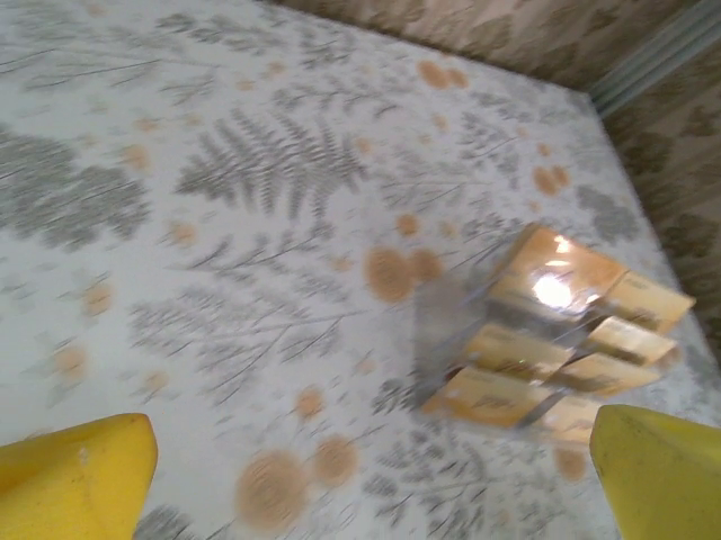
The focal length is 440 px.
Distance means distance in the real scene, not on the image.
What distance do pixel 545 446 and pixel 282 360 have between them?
23.7 centimetres

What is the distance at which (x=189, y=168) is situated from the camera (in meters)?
0.294

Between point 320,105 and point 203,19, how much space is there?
113 millimetres

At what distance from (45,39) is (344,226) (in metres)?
0.228

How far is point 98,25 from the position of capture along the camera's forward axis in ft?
0.984

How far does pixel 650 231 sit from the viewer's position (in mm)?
616

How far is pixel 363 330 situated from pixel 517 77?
1.508ft

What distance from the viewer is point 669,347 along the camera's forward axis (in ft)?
1.139

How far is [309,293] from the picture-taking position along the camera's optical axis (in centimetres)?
30.5

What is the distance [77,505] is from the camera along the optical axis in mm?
71

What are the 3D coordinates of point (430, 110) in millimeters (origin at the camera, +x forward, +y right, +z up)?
(459, 70, 168)

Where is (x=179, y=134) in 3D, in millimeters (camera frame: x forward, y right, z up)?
(300, -127, 94)

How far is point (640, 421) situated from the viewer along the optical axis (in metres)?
0.080

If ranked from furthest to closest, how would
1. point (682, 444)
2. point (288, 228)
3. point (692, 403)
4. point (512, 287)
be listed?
point (692, 403) > point (288, 228) > point (512, 287) > point (682, 444)

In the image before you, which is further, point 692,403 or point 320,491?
point 692,403

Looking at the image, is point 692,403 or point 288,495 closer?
point 288,495

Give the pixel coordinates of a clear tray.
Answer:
(442,338)

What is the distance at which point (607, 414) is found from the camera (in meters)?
0.088
